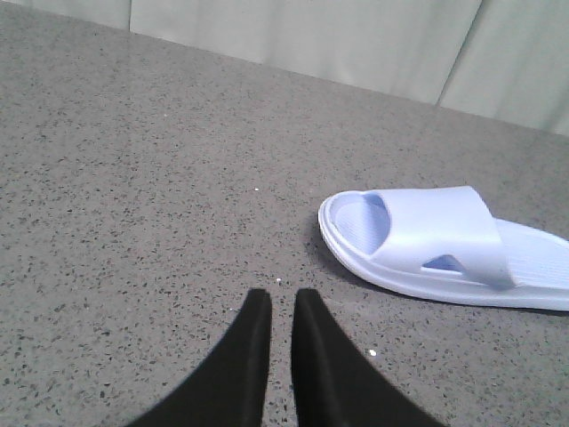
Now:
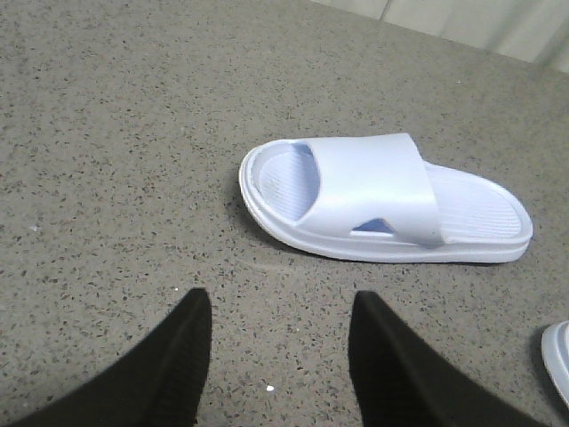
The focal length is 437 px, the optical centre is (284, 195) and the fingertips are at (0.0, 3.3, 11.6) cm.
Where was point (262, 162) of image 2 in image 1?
[337, 207]
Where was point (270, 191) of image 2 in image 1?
[345, 231]
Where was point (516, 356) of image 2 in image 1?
out of view
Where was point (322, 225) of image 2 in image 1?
[394, 259]
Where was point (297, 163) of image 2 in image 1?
[367, 212]
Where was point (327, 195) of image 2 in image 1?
[398, 232]
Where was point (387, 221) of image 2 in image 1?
[455, 257]
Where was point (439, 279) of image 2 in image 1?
[511, 324]
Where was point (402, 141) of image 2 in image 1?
[466, 192]
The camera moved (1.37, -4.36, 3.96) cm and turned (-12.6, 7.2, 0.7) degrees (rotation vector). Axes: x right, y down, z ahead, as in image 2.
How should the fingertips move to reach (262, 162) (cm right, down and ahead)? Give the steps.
Same point in image 1: (337, 207)
Lens distortion: small
With the camera's turn undone = (337, 207) rotated by (12.6, -7.2, -0.7) degrees = (282, 110)
Disparity in y = 110 - 162 = -52 px
Pixels from centre = 110 - 195 = -85 px
Depth = (focal length * move down - pixels from centre * move ahead) / disparity = (437 * (-4.36) - (-85) * 3.96) / (-52) = (-1905.32 - (-336.6)) / (-52) = -1568.72 / (-52) = 30.2 cm
Right of the camera = (x - centre x) * depth / focal length = (262 - 284) * 30.2 / 437 = -1.5 cm
Down from the camera = (y - centre y) * depth / focal length = (162 - 195) * 30.2 / 437 = -2.3 cm
Offset = (right, down, depth) - fingertips = (-1.5, -2.3, 30.2) - (0.0, 3.3, 11.6) = (-1.5, -5.6, 18.6) cm
Between the fingers? no
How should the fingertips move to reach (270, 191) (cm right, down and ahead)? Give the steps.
Same point in image 1: (345, 231)
Lens distortion: small
With the camera's turn undone = (345, 231) rotated by (12.6, -7.2, -0.7) degrees = (290, 134)
Disparity in y = 134 - 191 = -57 px
Pixels from centre = 134 - 195 = -61 px
Depth = (focal length * move down - pixels from centre * move ahead) / disparity = (437 * (-4.36) - (-61) * 3.96) / (-57) = (-1905.32 - (-241.56)) / (-57) = -1663.76 / (-57) = 29.2 cm
Right of the camera = (x - centre x) * depth / focal length = (270 - 284) * 29.2 / 437 = -0.9 cm
Down from the camera = (y - centre y) * depth / focal length = (191 - 195) * 29.2 / 437 = -0.3 cm
Offset = (right, down, depth) - fingertips = (-0.9, -0.3, 29.2) - (0.0, 3.3, 11.6) = (-0.9, -3.6, 17.6) cm
Between the fingers? no
